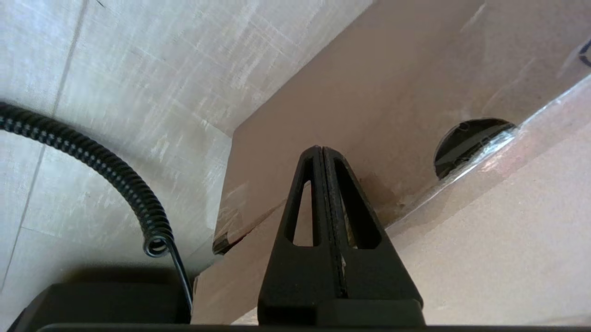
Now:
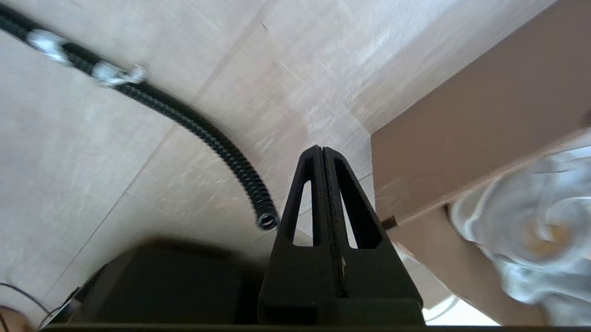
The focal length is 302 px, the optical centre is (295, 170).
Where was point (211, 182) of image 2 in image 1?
[114, 199]
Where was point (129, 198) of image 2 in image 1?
[30, 232]
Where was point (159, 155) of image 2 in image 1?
[38, 179]
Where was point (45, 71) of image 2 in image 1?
out of view
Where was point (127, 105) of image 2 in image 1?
out of view
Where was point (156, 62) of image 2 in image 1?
out of view
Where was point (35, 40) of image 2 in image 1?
out of view
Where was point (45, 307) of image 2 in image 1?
out of view
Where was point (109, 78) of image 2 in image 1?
out of view
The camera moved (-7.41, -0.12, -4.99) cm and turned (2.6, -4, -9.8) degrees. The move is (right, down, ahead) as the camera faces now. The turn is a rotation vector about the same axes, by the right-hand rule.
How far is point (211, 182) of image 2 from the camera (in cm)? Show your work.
In image 1: (114, 199)
Lens distortion: small
Without the rotation = (114, 199) rotated by (-2.6, 4, 9.8) degrees = (138, 183)
Parallax in x = 138 - 211 = -73 px
Pixels from centre = 138 - 295 = -157 px
Depth = (focal length · move right - pixels from centre · move ahead) / parallax = (302 · (-7.41) - (-157) · (-4.99)) / (-73) = (-2237.82 - 783.43) / (-73) = -3021.25 / (-73) = 41.4 cm
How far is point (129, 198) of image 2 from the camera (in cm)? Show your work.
In image 1: (30, 232)
Lens distortion: small
Without the rotation = (30, 232) rotated by (-2.6, 4, 9.8) degrees = (56, 200)
Parallax in x = 56 - 129 = -73 px
Pixels from centre = 56 - 295 = -239 px
Depth = (focal length · move right - pixels from centre · move ahead) / parallax = (302 · (-7.41) - (-239) · (-4.99)) / (-73) = (-2237.82 - 1192.61) / (-73) = -3430.43 / (-73) = 47.0 cm
